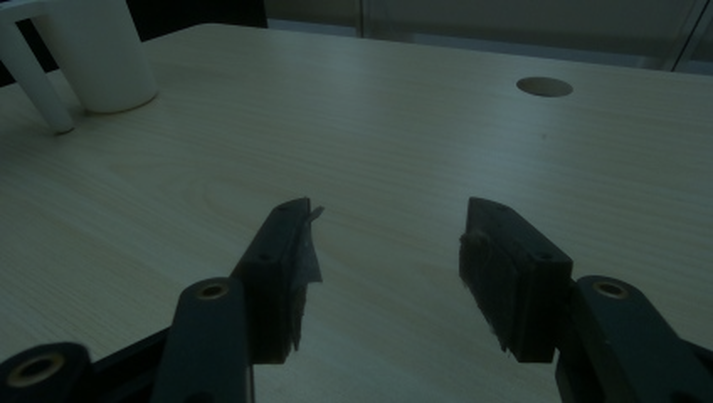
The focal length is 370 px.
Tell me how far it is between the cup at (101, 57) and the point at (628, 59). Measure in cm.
154.7 cm.

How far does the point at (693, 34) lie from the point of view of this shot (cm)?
113.5 cm.

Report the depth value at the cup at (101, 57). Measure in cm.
31.7 cm.

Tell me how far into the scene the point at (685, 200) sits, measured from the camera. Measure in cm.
21.1 cm.

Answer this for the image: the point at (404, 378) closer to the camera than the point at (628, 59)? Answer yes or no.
Yes.

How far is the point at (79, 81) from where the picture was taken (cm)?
32.6 cm.

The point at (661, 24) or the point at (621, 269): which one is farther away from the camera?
The point at (661, 24).

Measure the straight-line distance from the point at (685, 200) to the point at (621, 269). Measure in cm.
7.9 cm.

